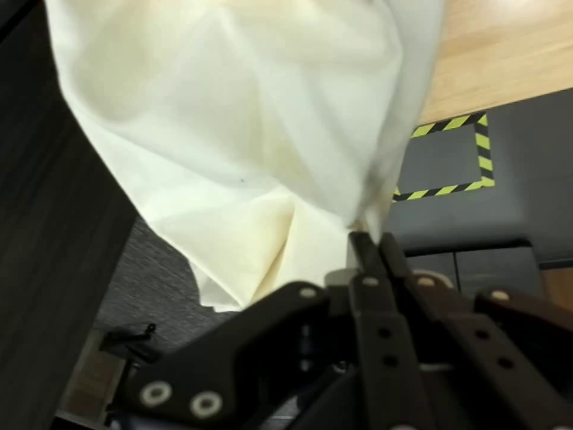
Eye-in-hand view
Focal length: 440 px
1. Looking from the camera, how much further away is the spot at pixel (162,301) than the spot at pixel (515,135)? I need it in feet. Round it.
5 ft
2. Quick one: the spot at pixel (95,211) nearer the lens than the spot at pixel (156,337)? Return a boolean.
True
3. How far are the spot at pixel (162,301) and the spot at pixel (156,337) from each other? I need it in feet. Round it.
3 ft
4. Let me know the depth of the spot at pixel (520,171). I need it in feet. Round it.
7 ft
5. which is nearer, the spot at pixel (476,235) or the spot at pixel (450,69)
The spot at pixel (450,69)
